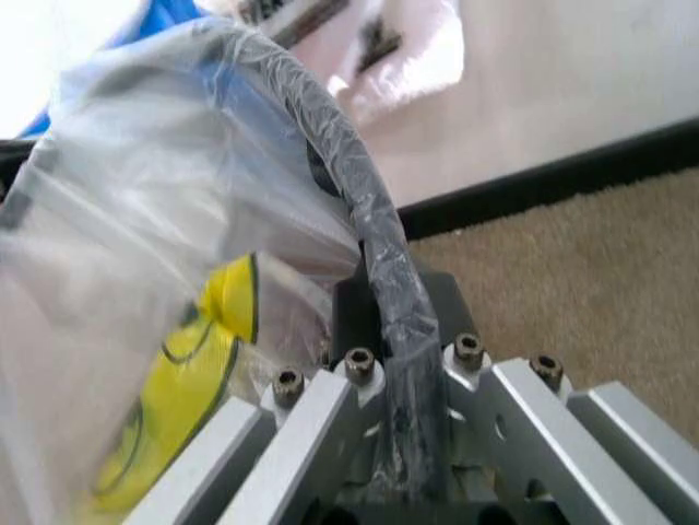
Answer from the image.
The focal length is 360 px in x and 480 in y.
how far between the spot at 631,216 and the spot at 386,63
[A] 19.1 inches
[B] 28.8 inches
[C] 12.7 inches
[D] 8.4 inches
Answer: C
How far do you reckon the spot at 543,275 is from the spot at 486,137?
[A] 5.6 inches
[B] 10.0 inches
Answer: A
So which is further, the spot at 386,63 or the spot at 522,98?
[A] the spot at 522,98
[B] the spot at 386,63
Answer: A
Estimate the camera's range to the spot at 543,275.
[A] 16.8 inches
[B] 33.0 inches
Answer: A
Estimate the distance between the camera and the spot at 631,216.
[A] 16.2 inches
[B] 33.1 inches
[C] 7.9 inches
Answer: A
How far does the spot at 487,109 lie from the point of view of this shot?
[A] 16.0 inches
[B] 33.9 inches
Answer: A
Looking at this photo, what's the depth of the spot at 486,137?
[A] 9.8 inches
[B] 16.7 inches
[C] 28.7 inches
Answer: B
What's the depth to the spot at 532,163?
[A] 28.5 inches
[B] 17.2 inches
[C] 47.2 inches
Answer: B
